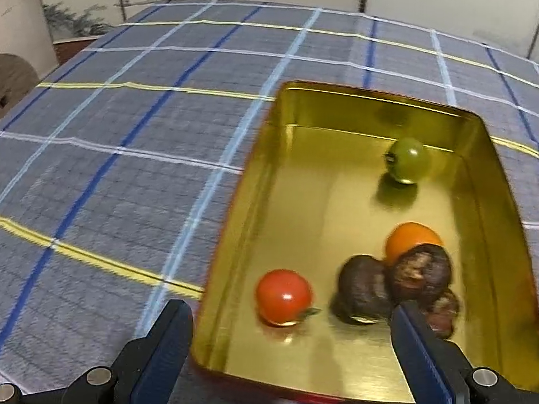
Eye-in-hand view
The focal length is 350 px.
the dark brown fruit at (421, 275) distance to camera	7 inches
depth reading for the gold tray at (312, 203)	10 inches
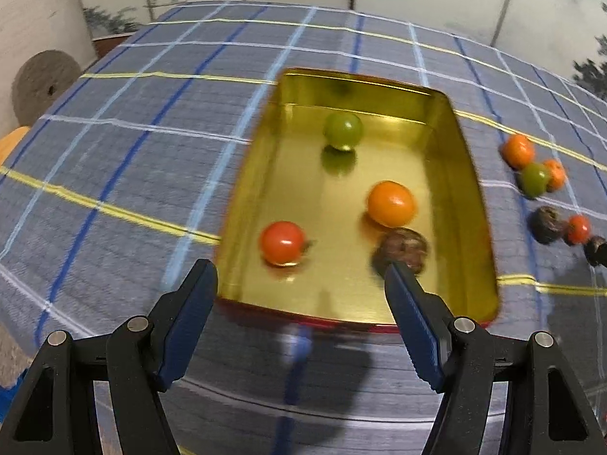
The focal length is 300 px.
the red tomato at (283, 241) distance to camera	8 inches
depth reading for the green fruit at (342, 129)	10 inches
